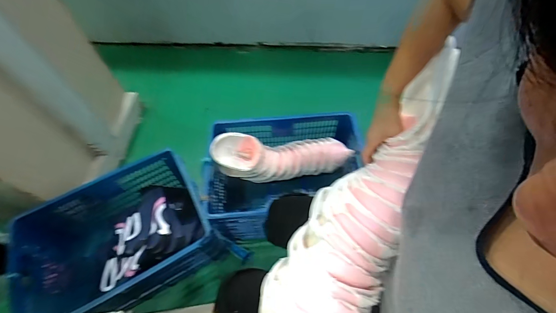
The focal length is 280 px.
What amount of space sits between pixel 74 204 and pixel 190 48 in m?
1.16

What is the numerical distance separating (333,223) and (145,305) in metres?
0.90

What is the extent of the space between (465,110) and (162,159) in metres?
1.01

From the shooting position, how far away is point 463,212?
256mm

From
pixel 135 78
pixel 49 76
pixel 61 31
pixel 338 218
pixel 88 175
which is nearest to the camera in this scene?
pixel 338 218

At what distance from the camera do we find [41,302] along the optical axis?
0.96 m

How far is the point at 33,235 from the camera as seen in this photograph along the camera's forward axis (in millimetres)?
1016

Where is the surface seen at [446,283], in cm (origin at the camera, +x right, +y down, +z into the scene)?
(15.1, 11.4, 25.1)

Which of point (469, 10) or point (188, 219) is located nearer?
point (469, 10)

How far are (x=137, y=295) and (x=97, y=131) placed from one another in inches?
27.11

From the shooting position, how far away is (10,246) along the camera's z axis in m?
0.95

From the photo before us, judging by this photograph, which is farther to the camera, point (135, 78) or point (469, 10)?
point (135, 78)

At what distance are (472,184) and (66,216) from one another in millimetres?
1279

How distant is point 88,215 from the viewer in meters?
1.10

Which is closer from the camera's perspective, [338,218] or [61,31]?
[338,218]

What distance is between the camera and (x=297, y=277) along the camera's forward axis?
1.328ft

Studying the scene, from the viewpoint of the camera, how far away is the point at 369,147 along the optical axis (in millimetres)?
560

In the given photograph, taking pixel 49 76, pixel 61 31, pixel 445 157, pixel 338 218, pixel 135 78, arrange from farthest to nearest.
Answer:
pixel 135 78, pixel 61 31, pixel 49 76, pixel 338 218, pixel 445 157

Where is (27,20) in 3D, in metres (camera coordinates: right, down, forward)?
(-0.888, -0.483, 0.993)

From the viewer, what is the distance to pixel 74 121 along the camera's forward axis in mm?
1104

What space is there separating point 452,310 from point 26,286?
127.3cm

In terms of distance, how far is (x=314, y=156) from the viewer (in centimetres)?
115.7

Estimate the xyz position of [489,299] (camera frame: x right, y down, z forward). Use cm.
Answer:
(16.7, 11.3, 22.1)
